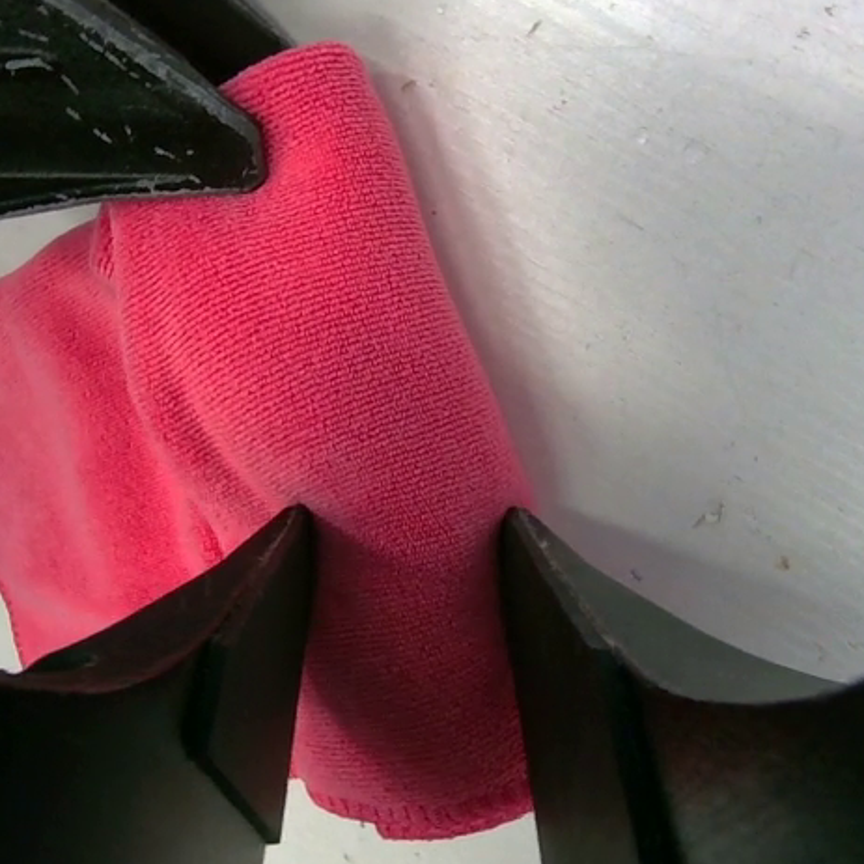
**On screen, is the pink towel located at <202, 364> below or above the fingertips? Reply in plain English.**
The pink towel located at <202, 364> appears above the fingertips in the image.

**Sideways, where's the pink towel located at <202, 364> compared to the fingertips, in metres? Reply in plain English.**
0.040 m to the left, more or less.

